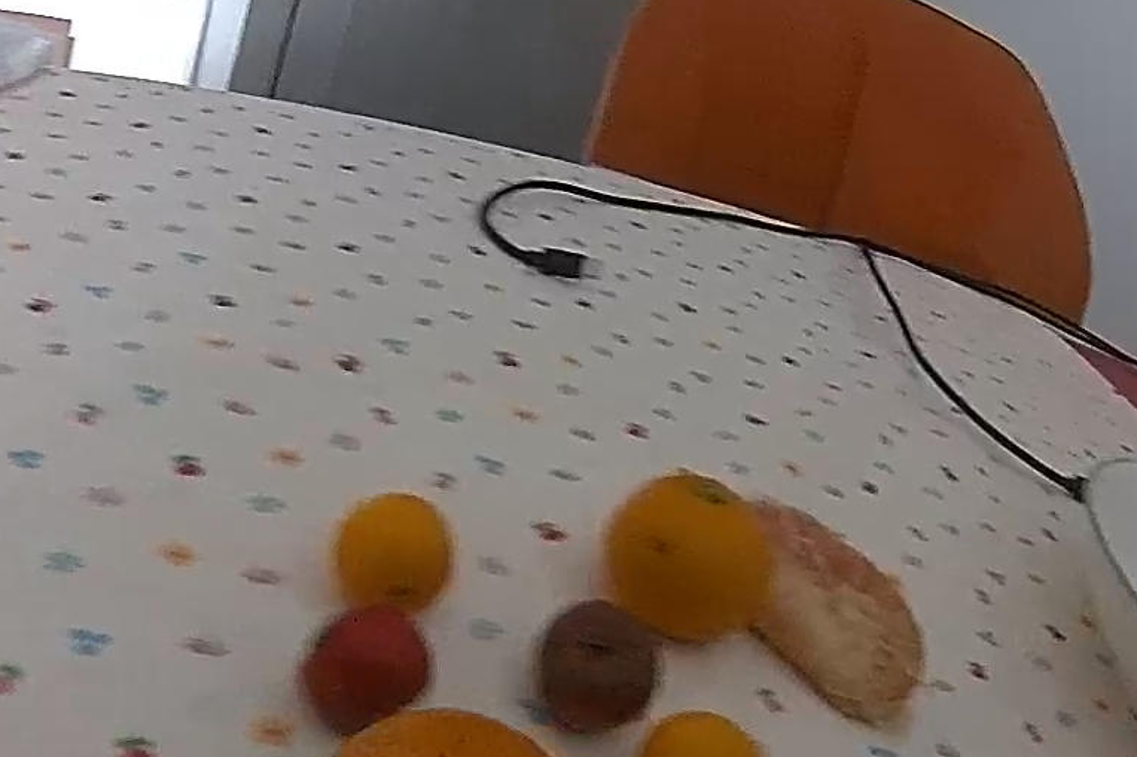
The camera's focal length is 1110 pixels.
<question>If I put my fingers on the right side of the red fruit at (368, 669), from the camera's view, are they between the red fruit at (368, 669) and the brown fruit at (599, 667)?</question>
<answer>yes</answer>
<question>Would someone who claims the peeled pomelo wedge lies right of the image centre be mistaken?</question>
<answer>no</answer>
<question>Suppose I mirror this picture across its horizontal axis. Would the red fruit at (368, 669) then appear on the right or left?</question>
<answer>left</answer>
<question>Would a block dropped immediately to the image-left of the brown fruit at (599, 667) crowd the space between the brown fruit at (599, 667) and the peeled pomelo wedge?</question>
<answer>no</answer>
